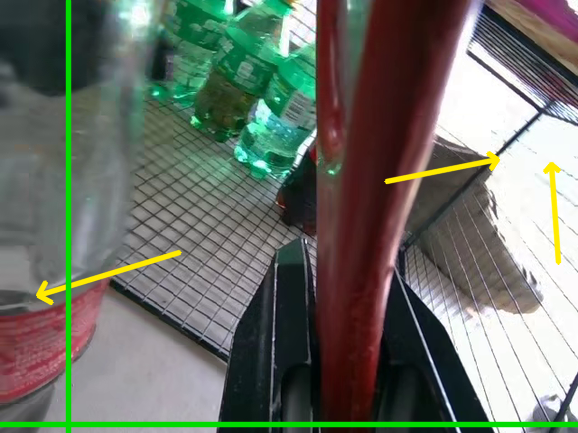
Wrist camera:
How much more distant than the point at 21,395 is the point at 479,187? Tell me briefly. 28.5 centimetres behind.
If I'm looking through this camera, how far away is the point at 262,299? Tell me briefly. Somewhere near 7.1 centimetres.
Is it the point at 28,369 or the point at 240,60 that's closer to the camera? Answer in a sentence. The point at 28,369 sits closer.
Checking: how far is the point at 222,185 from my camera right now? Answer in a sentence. It's 31.6 centimetres away.
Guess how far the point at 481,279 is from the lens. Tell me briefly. Depth: 40.4 centimetres.
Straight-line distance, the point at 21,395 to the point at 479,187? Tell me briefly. Just about 41.1 centimetres.
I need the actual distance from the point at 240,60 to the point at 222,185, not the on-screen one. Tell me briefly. approx 10.8 centimetres
